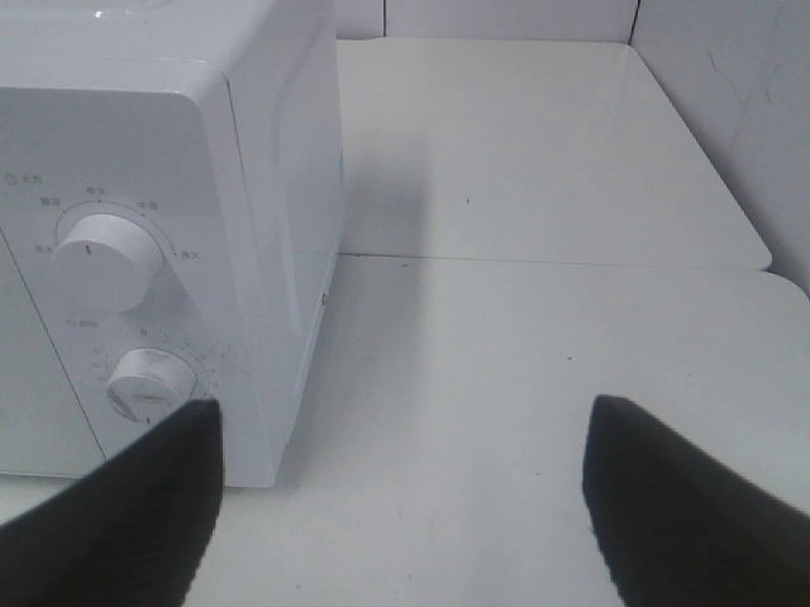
Shift needed to aim at the microwave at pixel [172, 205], excluding any forward motion, in cm? Positive means right and down. [-8.7, -1.1]
Tell me the sideways offset of the round button at pixel [108, 262] relative to the end effector. Give it in cm. Use signs: + is right. -11.1
Could you estimate how far the microwave is from the camera, in cm? 24.6
gripper pushed 9 centimetres where it points... still short of the round button at pixel [108, 262]? Yes
